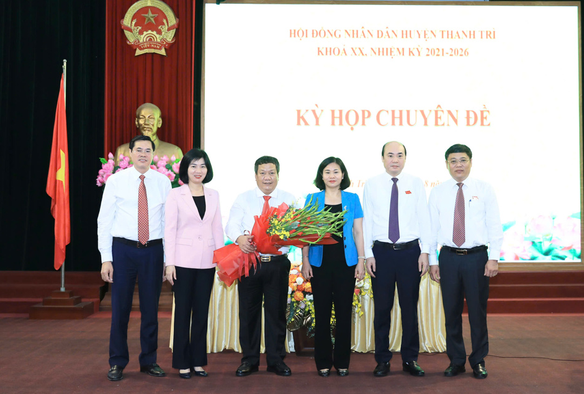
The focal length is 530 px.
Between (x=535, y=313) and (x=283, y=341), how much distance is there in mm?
3455

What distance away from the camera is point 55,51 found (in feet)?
20.4

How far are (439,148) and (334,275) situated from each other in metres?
3.38

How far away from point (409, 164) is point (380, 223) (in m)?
3.02

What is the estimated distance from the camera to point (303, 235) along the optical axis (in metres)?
2.75

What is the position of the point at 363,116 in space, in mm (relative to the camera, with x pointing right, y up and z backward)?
(801, 891, -5907)

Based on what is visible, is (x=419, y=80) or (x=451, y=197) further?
(x=419, y=80)

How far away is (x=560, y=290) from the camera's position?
5.62m

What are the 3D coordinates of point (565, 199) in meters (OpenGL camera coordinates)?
(3.03, -0.03, -5.89)

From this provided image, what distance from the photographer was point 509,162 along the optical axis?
231 inches

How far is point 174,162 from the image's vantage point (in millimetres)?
4802

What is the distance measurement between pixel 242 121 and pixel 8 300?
3066mm

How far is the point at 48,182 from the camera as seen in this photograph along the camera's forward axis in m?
5.15

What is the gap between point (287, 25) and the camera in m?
5.90

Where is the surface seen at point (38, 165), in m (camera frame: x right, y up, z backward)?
(-2.98, 0.36, -6.21)

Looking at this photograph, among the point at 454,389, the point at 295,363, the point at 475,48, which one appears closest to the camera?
the point at 454,389

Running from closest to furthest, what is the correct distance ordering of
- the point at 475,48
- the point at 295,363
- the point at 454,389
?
the point at 454,389 → the point at 295,363 → the point at 475,48

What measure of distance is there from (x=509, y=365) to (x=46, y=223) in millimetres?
5235

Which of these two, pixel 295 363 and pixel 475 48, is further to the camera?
pixel 475 48

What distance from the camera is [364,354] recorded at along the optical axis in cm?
358

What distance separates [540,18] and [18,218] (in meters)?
6.40

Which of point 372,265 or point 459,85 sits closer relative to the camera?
point 372,265

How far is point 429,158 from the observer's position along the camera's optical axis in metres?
5.86
